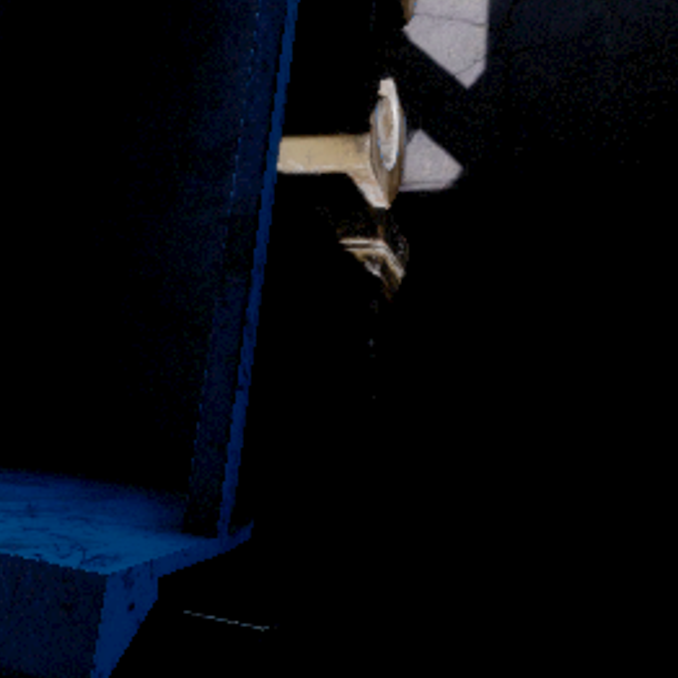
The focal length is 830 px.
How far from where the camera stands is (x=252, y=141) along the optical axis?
3671 mm

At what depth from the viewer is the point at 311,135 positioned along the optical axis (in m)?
5.52

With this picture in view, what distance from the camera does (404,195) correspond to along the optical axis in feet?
21.9

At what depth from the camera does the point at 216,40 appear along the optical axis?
5.32 m

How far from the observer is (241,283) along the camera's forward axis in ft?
11.5

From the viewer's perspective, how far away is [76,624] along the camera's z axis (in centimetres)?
249
